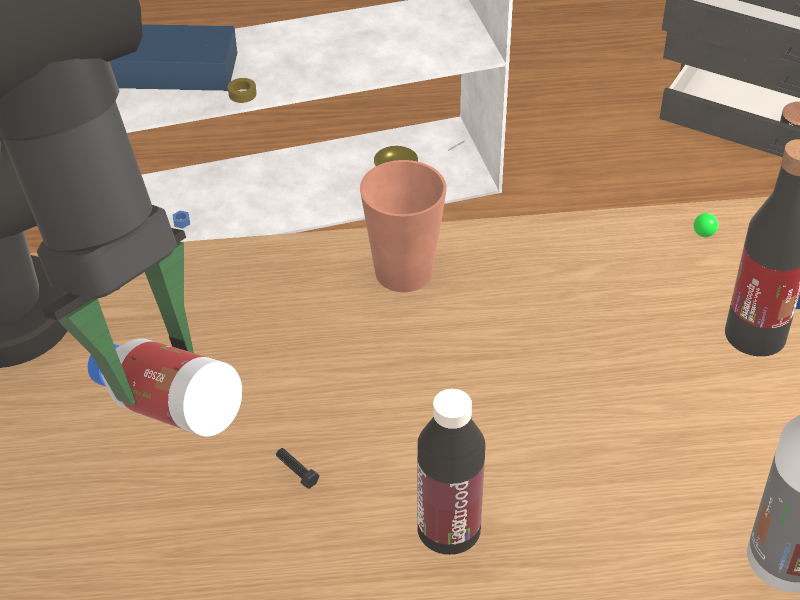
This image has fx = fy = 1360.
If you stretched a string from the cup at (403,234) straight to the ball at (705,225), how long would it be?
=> Best guess: 0.33 metres.
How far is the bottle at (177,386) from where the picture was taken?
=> Its depth is about 0.86 metres.
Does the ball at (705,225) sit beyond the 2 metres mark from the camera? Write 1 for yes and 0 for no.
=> 0
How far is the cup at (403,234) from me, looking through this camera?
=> Depth: 1.31 metres.
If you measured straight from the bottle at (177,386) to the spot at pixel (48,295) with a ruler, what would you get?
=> Around 0.52 metres, point to point.
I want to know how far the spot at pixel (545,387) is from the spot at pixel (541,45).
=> Looks like 2.01 metres.
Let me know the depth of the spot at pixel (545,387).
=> Maybe 1.29 metres.
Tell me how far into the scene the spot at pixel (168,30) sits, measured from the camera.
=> Approximately 2.55 metres.
